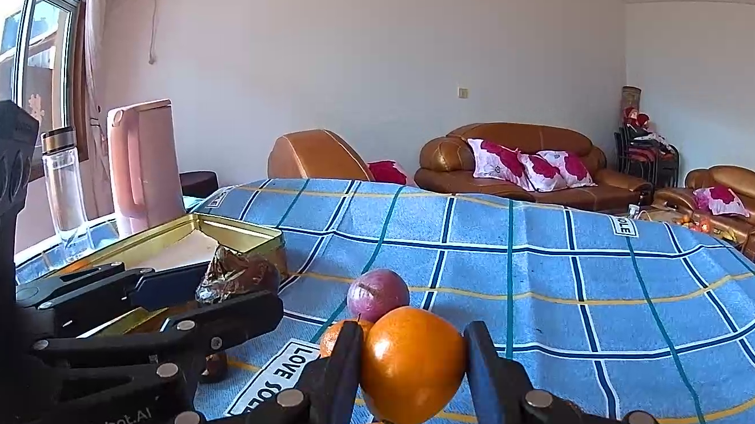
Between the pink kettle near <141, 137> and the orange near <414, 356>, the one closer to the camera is the orange.
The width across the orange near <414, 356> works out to 3.2cm.
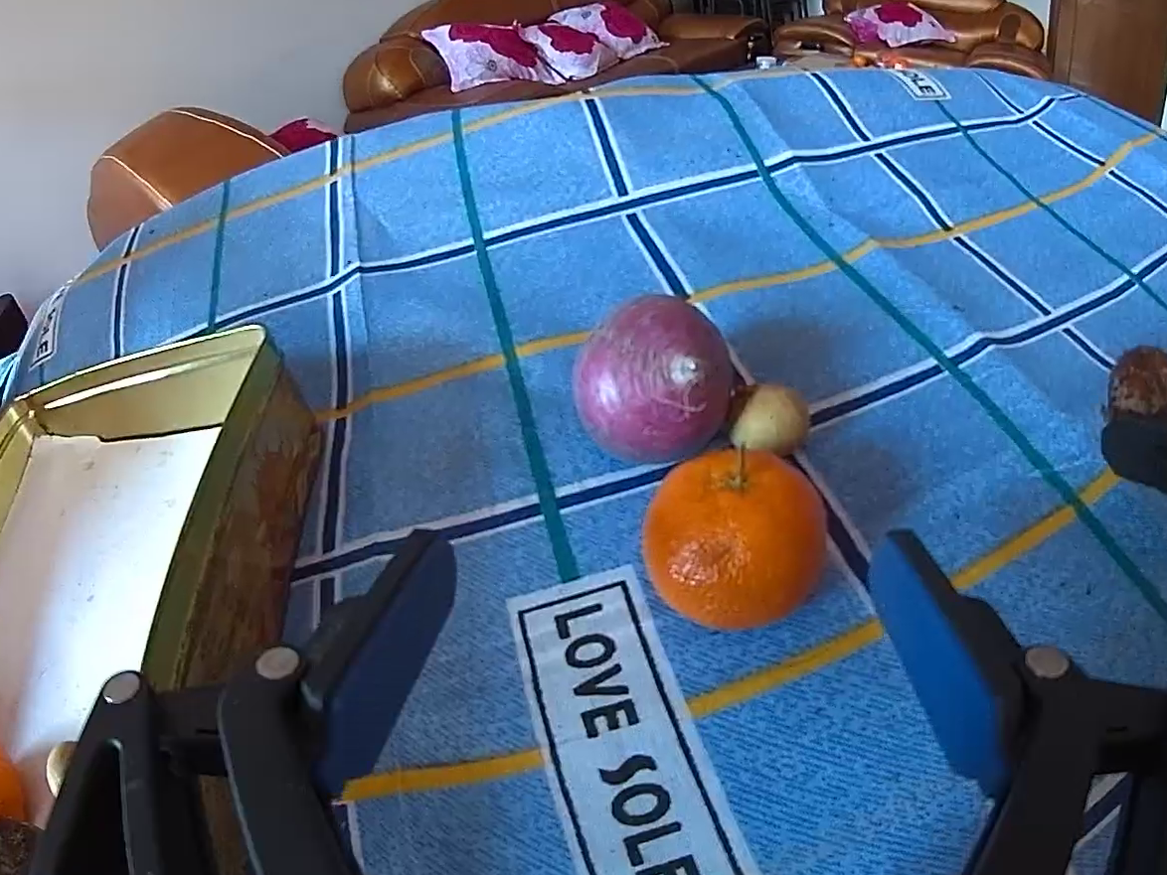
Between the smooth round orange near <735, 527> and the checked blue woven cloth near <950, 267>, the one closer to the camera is the smooth round orange.
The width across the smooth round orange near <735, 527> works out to 4.5cm.
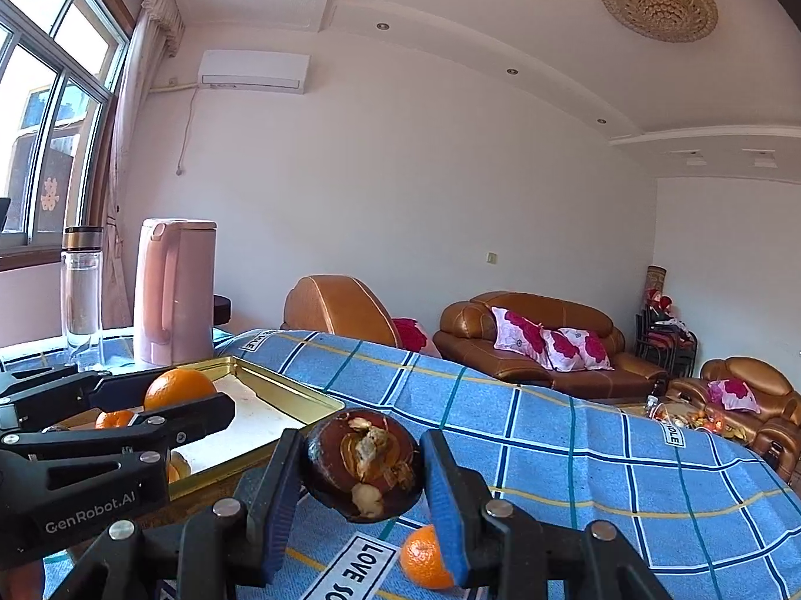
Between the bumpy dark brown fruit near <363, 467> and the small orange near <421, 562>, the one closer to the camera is the bumpy dark brown fruit.
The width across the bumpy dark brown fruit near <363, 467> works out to 3.6cm.
